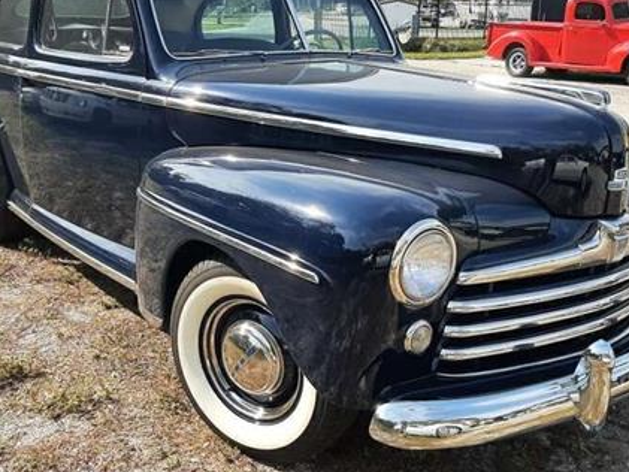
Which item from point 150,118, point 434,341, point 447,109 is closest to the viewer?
point 434,341

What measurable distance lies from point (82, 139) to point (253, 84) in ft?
3.45

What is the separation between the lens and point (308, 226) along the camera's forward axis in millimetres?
2324

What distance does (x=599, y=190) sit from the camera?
2.65 meters

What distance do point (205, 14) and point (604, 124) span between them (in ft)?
5.83

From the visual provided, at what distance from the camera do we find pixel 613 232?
2576 mm

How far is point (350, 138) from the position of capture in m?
2.77

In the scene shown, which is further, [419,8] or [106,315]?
[419,8]

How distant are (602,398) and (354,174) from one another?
1.01 meters

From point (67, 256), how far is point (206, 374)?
220cm

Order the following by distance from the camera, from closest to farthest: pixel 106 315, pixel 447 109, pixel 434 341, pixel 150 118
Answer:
pixel 434 341
pixel 447 109
pixel 150 118
pixel 106 315

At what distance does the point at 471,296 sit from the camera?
237 cm

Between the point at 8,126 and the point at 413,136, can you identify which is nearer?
the point at 413,136

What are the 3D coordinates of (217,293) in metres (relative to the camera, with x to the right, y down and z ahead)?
(-0.34, 0.20, 2.75)

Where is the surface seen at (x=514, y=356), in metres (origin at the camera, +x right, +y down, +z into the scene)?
(0.62, 0.37, 2.48)

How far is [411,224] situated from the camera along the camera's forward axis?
2246mm

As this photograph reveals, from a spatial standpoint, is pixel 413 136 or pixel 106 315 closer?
pixel 413 136

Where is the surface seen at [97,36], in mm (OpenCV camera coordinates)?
(-1004, -925, 3647)

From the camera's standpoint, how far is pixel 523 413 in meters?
2.28

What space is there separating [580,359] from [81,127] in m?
2.42

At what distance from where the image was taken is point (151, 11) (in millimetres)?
3382

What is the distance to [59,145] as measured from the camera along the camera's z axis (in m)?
3.89

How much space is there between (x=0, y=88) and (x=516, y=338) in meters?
3.32
